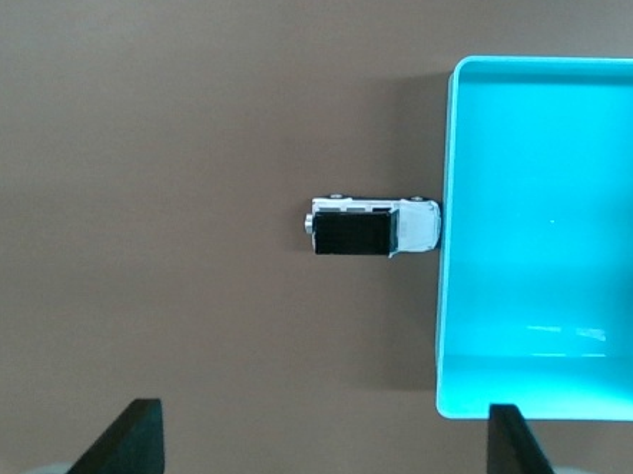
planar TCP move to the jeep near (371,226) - Right: 0.018 m; up: 0.004 m
